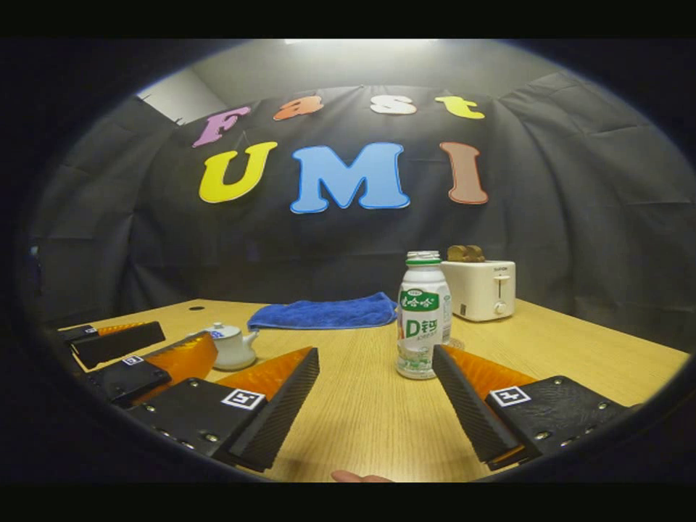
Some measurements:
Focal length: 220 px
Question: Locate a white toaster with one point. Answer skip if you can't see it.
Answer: (482, 289)

